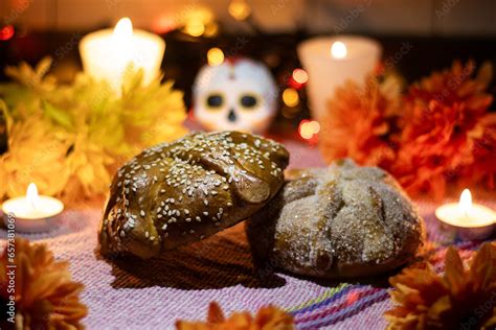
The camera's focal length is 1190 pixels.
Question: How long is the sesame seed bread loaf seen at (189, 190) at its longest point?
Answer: About 12.5 centimeters.

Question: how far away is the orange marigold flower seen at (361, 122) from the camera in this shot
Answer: About 85.1 centimeters.

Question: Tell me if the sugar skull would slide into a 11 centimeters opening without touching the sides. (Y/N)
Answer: Y.

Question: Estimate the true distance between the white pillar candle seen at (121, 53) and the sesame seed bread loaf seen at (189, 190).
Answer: About 21.1 centimeters.

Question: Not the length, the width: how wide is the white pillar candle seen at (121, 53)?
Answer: About 6.3 centimeters.

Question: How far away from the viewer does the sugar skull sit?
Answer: About 90.9 centimeters.

